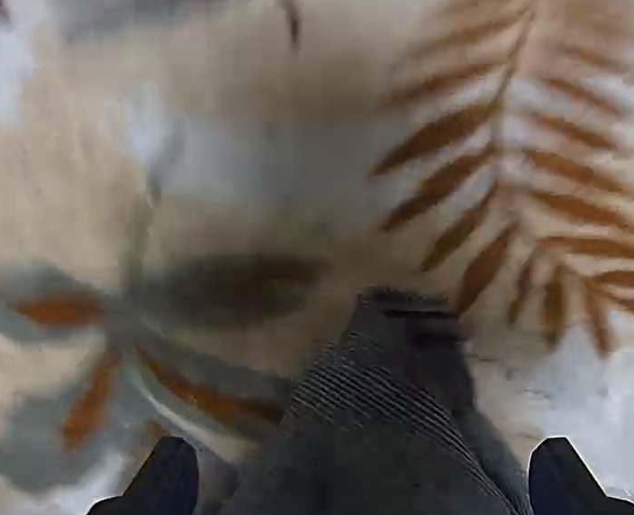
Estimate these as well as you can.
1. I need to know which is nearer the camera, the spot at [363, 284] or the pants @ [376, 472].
The pants @ [376, 472] is the nearer one.
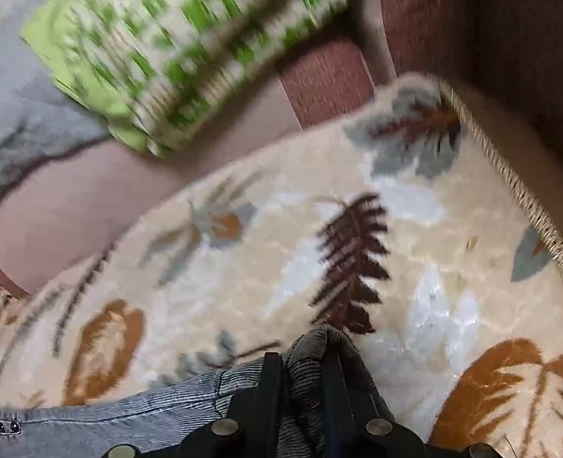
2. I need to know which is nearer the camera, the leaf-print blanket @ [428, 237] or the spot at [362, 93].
The leaf-print blanket @ [428, 237] is the nearer one.
